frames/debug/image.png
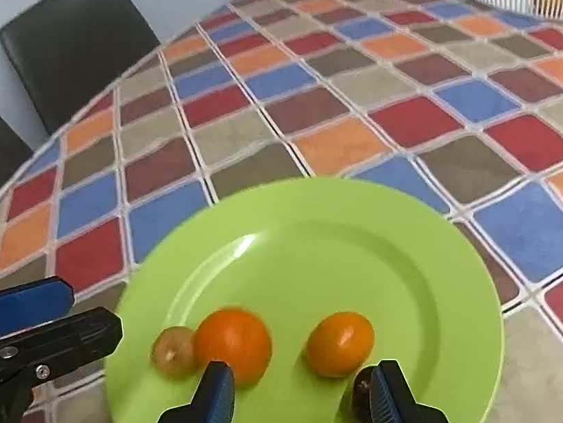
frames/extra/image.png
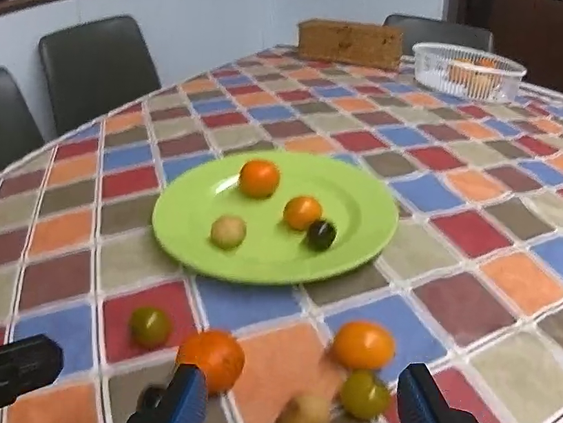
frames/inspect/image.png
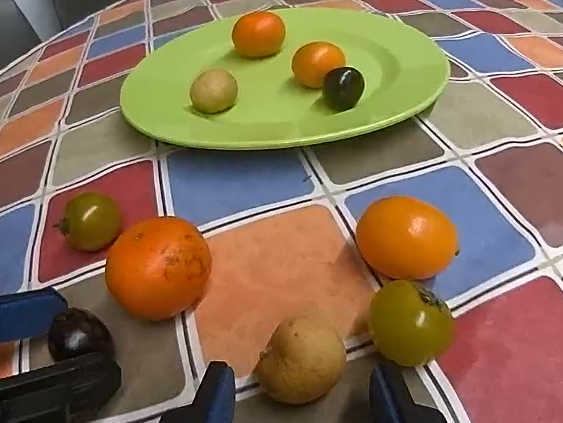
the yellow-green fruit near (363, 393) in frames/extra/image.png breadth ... 2.7 cm.
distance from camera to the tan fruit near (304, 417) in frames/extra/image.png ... 20.9 cm.
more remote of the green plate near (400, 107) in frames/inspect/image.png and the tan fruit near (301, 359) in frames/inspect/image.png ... The green plate.
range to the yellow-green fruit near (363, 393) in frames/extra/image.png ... 22.2 cm.
